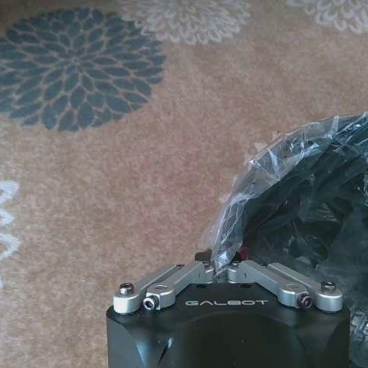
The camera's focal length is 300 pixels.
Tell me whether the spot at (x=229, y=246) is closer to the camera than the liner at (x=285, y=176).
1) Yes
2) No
1)
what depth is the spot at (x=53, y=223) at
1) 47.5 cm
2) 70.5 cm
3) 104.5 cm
1)
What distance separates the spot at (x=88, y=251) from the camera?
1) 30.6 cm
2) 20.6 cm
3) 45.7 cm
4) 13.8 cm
3)
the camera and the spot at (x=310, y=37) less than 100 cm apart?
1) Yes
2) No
1)
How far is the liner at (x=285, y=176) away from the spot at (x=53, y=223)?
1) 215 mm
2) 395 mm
2)
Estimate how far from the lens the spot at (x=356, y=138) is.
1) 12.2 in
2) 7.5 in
2)
